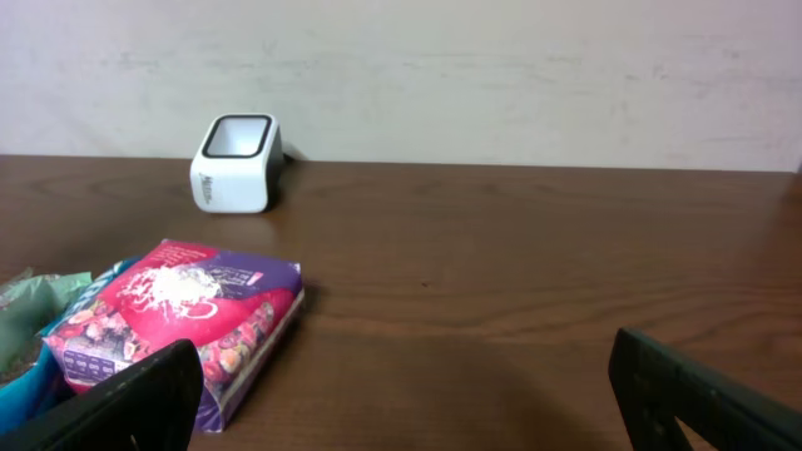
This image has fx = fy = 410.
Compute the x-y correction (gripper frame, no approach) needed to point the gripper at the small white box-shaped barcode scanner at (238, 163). Left by 18.3 cm and down by 5.8 cm.
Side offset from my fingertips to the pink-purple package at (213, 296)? Left by 12.3 cm.
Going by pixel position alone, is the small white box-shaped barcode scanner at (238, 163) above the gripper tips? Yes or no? Yes.
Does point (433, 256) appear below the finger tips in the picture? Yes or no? No.
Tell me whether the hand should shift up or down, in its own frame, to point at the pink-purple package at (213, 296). Down.
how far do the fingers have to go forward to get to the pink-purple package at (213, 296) 15.1 cm.
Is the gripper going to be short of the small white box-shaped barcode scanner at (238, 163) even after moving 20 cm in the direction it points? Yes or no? Yes.
